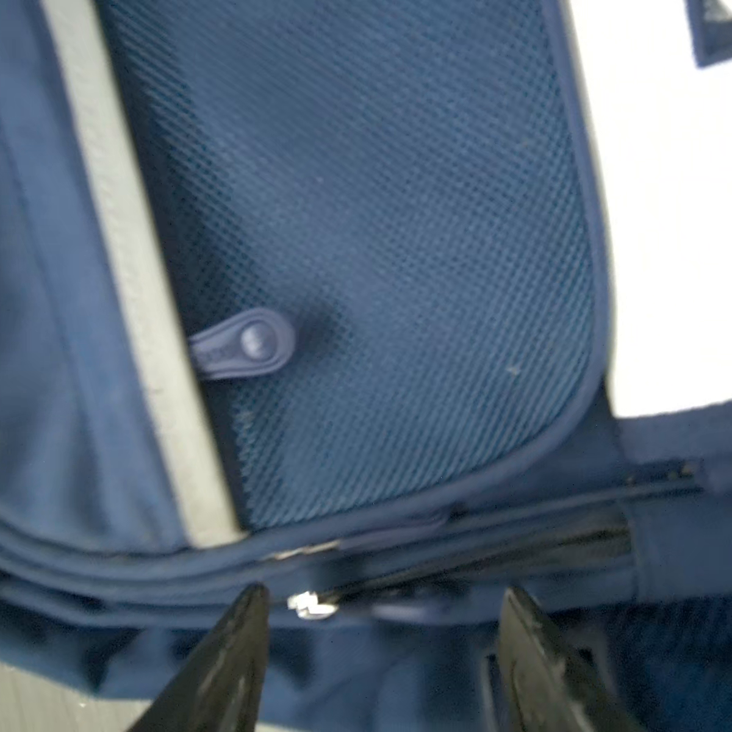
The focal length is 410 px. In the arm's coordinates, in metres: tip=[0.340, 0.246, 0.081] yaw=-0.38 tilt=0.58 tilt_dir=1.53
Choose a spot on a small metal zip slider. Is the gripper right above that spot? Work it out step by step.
Small metal zip slider: pixel (303, 603)
Going straight down, the gripper lands at: (393, 582)
Gap right in the image: about -0.022 m
Gap up in the image: about -0.004 m
Image right, in the arm's axes = (cos(yaw), sin(yaw)) = (cos(-0.38), sin(-0.38)) = (0.929, -0.371)
Image up, in the arm's axes = (-sin(yaw), cos(yaw)) = (0.371, 0.929)
Move = gap right * image right + gap up * image up = -0.022 * (0.929, -0.371) + (-0.004) * (0.371, 0.929) = (-0.022, 0.004) m
Goal = tip + move = (0.340, 0.246) + (-0.022, 0.004) = (0.318, 0.250) m
Distance to move = sqrt((-0.022)^2 + 0.004^2) = 0.022 m
Lined up (within 0.02 m)? 0.022 >= 0.02, so no
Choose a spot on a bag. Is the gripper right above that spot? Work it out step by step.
Bag: pixel (238, 291)
Going straight down, the gripper lands at: (393, 582)
Gap right in the image: about -0.028 m
Gap up in the image: about 0.065 m
Image right, in the arm's axes = (cos(yaw), sin(yaw)) = (cos(-0.38), sin(-0.38)) = (0.929, -0.371)
Image up, in the arm's axes = (-sin(yaw), cos(yaw)) = (0.371, 0.929)
Move = gap right * image right + gap up * image up = -0.028 * (0.929, -0.371) + 0.065 * (0.371, 0.929) = (-0.002, 0.071) m
Goal = tip + move = (0.340, 0.246) + (-0.002, 0.071) = (0.338, 0.317) m
Distance to move = sqrt((-0.002)^2 + 0.071^2) = 0.071 m
Lined up (within 0.02 m)? 0.071 >= 0.02, so no
